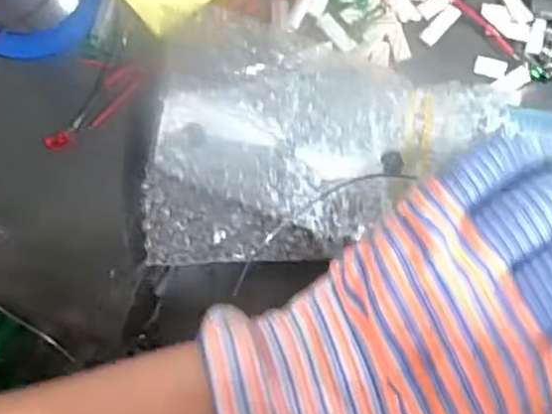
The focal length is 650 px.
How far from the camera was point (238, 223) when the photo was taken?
0.249 metres

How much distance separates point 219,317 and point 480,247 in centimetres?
8.6

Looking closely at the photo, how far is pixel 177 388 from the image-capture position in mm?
212

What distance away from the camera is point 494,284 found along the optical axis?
0.188 meters

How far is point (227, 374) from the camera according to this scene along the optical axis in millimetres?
195

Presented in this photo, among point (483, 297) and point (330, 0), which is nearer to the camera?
point (483, 297)

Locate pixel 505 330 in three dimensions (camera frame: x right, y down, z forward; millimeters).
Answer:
(68, 36, 184)

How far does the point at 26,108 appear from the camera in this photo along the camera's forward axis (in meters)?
0.275

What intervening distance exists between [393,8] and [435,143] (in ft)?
0.225

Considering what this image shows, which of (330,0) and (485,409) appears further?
(330,0)

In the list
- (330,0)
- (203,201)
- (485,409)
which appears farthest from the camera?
(330,0)

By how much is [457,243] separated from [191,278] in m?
0.121

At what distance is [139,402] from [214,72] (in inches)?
4.77

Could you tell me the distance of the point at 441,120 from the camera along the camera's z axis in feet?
0.788

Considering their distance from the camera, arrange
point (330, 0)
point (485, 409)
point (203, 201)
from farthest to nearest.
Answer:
point (330, 0) → point (203, 201) → point (485, 409)

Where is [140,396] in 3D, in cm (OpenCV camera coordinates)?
(-4.3, 6.1, 21.0)

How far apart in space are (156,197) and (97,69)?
0.063m

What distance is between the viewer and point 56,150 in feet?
0.889

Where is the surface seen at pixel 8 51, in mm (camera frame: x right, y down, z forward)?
(-108, -63, 277)

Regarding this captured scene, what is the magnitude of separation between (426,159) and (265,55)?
0.240 feet

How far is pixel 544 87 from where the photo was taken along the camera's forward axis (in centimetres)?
26.7

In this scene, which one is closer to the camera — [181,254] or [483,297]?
[483,297]

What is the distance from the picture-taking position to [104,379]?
0.698 ft
